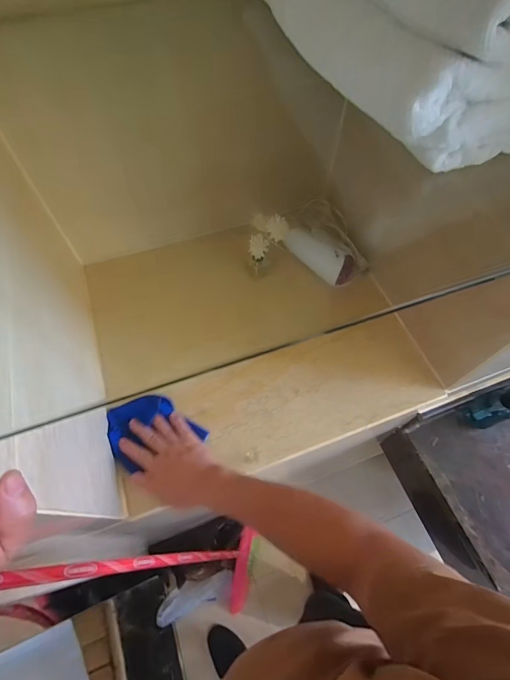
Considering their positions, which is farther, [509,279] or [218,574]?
[218,574]

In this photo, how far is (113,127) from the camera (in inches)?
26.93

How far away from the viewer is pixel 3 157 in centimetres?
51.7

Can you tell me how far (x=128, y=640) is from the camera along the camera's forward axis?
45.09 inches

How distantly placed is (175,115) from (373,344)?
61.1 cm

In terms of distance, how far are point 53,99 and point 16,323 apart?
47.5cm

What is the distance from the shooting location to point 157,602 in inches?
46.68

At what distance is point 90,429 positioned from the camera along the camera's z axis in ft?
1.647

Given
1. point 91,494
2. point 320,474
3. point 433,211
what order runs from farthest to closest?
1. point 320,474
2. point 433,211
3. point 91,494

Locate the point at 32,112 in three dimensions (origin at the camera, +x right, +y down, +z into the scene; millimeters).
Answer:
(-384, -393, 603)

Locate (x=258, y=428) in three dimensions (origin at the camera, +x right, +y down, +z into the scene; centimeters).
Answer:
(0.6, 15.4, 60.7)

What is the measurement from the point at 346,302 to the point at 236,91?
1.576 feet

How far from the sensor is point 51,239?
0.648 meters

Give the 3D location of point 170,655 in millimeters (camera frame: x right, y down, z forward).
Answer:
(-276, 1027, 1135)

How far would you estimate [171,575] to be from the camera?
1.212m

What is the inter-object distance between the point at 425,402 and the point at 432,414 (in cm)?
14.9

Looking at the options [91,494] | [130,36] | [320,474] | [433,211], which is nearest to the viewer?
[91,494]

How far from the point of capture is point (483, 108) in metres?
0.252

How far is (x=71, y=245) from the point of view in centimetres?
73.1

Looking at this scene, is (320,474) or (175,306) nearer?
(175,306)

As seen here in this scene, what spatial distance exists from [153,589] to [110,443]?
3.060 ft

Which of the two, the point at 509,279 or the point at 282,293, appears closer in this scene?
the point at 509,279

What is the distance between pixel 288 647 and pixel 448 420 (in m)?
0.647
